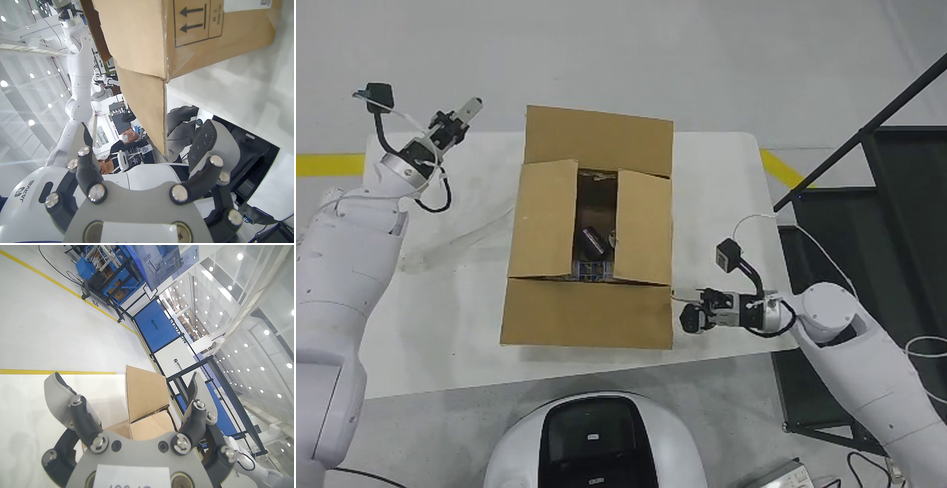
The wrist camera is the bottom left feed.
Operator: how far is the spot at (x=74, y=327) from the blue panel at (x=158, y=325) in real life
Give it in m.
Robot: 2.614 metres
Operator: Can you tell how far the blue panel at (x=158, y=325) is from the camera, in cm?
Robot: 343.1 centimetres
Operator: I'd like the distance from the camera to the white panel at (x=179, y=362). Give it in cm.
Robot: 310.8 centimetres
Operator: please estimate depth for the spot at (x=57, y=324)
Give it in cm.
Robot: 117.0 centimetres
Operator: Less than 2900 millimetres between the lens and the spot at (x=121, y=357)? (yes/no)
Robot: Yes
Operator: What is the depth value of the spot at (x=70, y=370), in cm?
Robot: 105.0 centimetres
